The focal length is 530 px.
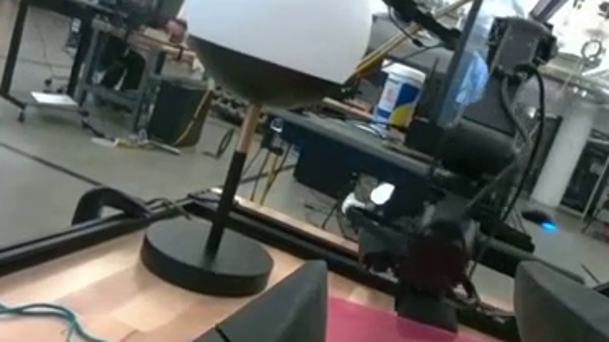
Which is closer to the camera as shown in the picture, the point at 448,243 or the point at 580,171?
the point at 448,243

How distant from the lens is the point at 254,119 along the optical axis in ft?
2.007

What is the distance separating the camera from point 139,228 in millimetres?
663

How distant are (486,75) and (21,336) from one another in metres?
0.441

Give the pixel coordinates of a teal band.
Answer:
(12, 311)

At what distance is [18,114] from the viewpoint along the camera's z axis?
12.327 ft

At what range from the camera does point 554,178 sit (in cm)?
459.1

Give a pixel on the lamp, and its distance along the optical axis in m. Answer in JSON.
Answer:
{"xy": [277, 7], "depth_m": 0.558}

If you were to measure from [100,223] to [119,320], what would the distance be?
0.571ft

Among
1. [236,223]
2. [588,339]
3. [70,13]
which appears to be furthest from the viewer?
[70,13]

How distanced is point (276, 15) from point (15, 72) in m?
4.442

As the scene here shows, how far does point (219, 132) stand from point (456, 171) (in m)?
4.488

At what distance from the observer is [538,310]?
8.8 centimetres

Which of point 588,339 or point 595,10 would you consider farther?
point 595,10

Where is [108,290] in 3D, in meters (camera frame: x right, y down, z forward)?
(-0.180, 0.112, 0.513)

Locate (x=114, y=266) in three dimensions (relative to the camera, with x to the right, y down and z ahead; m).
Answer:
(-0.189, 0.097, 0.556)

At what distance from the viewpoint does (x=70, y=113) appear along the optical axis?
4.105 meters

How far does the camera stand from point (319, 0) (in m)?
0.565

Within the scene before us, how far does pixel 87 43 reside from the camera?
413.7 centimetres
